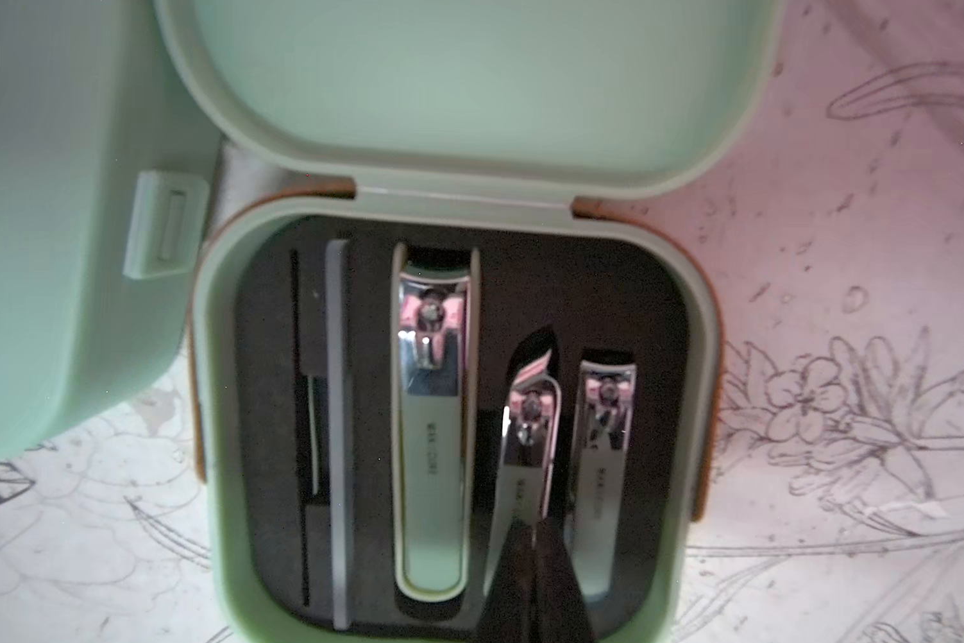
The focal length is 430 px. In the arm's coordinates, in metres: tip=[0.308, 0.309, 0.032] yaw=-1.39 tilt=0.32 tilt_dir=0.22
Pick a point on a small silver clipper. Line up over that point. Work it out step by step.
Small silver clipper: pixel (531, 408)
Going straight down, the gripper lands at: (535, 532)
Error right in the image ~ -0.001 m
Error up in the image ~ 0.028 m
Image right, in the arm's axes = (cos(yaw), sin(yaw)) = (cos(-1.39), sin(-1.39)) = (0.180, -0.984)
Image up, in the arm's axes = (-sin(yaw), cos(yaw)) = (0.984, 0.180)
Move = error right * image right + error up * image up = -0.001 * (0.180, -0.984) + 0.028 * (0.984, 0.180) = (0.027, 0.006) m
Target = tip + move = (0.308, 0.309) + (0.027, 0.006) = (0.335, 0.315) m
Distance to move = sqrt(0.027**2 + 0.006**2) = 0.028 m
Lined up to begin with (within 0.02 m)? 0.028 >= 0.02, so no
